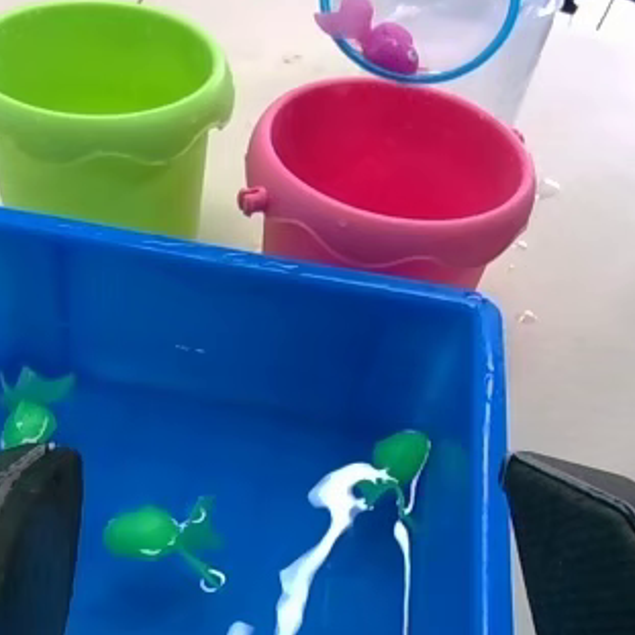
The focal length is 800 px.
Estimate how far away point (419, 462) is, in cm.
27.6
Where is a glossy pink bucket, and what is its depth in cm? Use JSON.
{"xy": [384, 176], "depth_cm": 35.3}
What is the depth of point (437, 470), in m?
0.257
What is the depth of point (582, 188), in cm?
48.7
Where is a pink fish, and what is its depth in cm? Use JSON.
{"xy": [384, 43], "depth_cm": 34.4}
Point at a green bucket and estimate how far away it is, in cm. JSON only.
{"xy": [94, 99], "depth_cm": 36.9}
